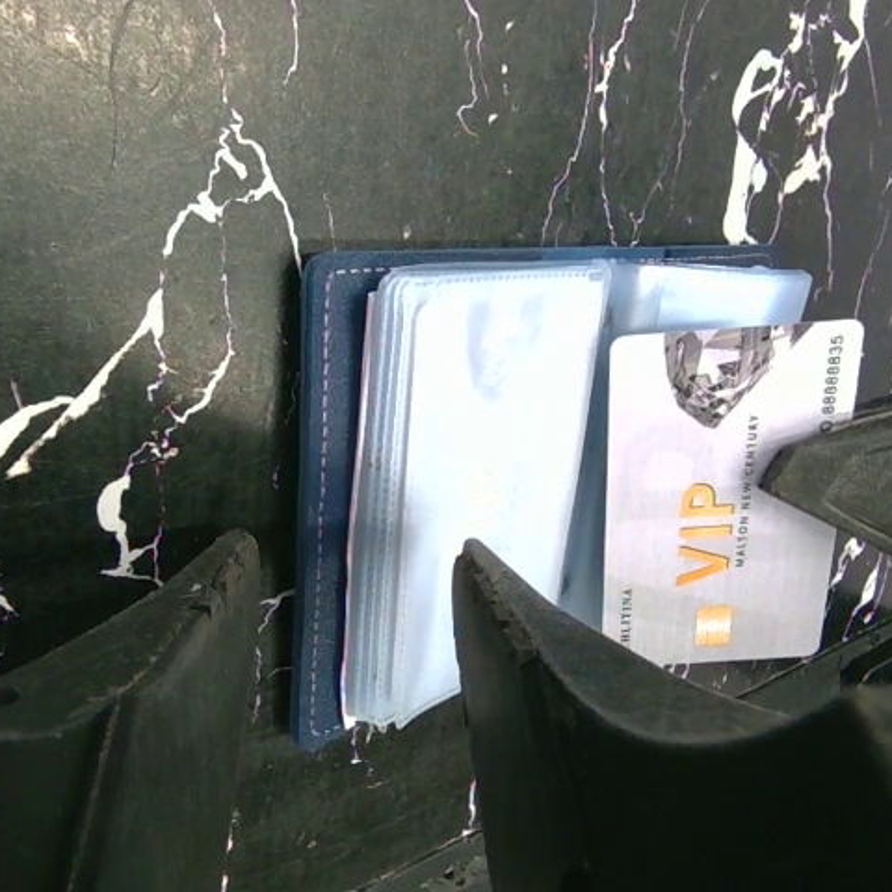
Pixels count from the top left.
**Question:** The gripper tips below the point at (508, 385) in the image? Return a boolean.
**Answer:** True.

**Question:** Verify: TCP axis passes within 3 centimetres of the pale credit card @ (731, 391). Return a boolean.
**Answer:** false

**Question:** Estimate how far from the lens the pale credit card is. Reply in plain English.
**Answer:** Somewhere near 17.4 centimetres.

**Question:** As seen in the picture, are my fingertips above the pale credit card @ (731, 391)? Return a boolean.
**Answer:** False.

